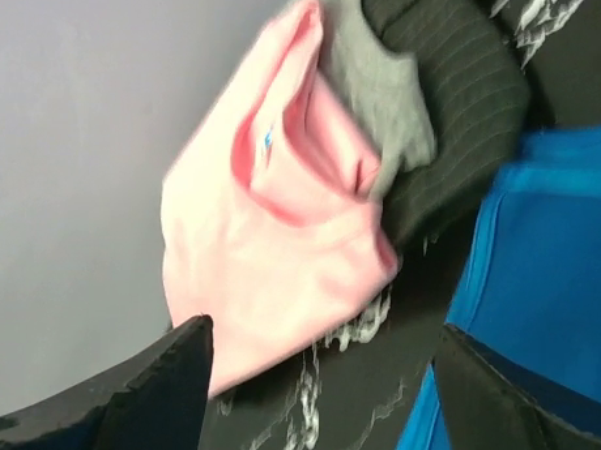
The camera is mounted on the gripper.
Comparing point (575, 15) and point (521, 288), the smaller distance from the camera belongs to point (521, 288).
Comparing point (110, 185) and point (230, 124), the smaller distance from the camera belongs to point (230, 124).
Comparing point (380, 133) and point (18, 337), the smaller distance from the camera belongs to point (380, 133).
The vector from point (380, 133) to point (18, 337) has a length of 0.43 metres.
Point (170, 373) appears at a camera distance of 0.11 metres.
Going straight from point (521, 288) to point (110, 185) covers 0.41 metres.
